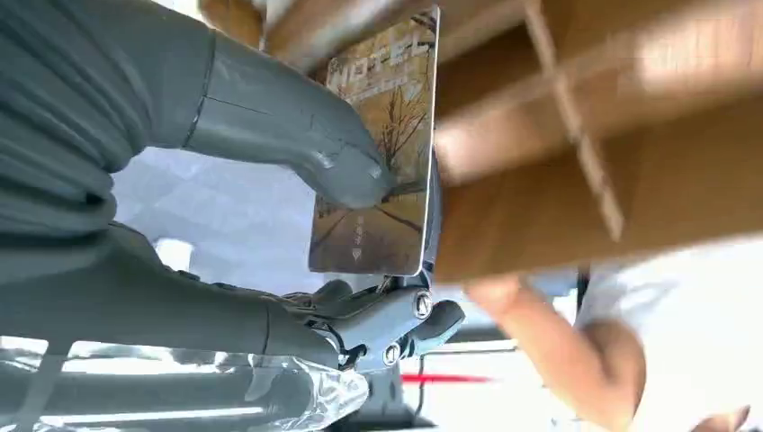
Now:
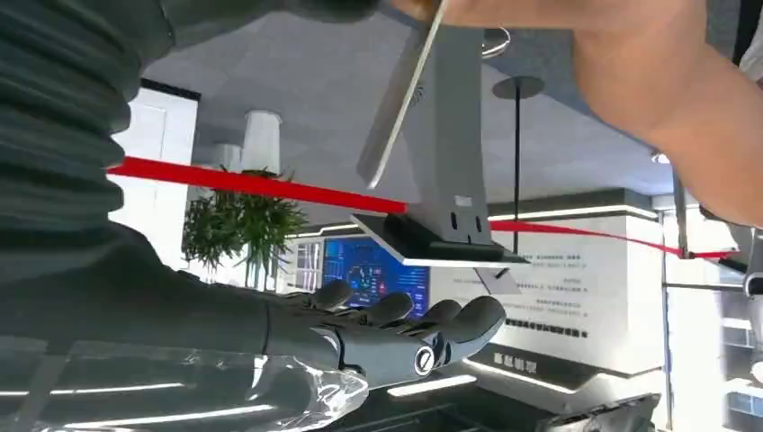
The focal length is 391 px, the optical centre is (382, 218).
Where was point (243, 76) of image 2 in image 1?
[163, 209]
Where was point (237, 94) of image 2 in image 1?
[152, 223]
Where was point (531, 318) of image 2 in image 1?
out of view
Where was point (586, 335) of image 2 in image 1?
out of view
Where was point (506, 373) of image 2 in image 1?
out of view
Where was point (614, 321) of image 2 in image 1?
out of view
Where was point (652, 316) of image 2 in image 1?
out of view
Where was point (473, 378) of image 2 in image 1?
out of view
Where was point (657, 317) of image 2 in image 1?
out of view
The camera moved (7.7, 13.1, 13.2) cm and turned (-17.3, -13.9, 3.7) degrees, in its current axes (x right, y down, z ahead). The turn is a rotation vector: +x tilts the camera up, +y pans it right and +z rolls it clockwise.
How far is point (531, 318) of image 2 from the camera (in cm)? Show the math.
Match in image 1: out of view, so can't triangulate
Depth ≈ 512.2 cm
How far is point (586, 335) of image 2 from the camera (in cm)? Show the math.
Match in image 1: out of view, so can't triangulate
Depth ≈ 455.6 cm
